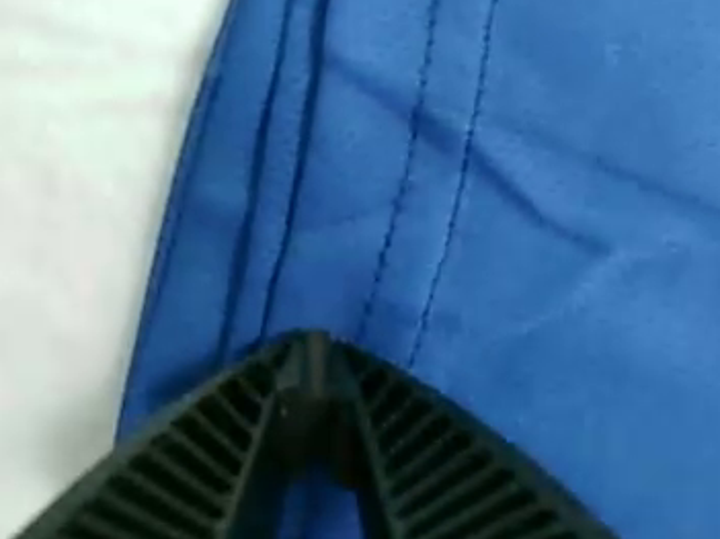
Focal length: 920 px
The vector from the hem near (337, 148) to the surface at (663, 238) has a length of 50 millimetres.
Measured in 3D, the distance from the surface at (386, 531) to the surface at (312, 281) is 46 millimetres.
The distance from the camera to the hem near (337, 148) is 129 millimetres.
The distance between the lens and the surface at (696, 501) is 138 millimetres.
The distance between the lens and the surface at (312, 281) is 132 millimetres.
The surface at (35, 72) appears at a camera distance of 134 millimetres.
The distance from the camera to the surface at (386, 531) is 94 millimetres.
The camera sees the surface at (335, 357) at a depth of 122 millimetres.
